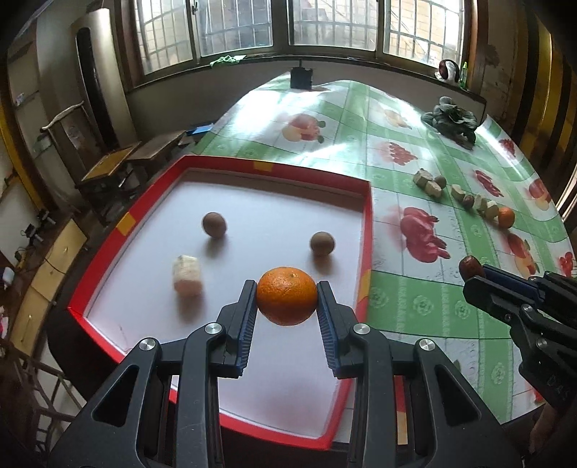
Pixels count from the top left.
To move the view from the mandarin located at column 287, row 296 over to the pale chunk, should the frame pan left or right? Left
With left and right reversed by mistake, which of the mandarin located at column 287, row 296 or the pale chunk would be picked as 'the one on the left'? The mandarin
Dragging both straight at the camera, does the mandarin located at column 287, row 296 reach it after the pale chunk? No
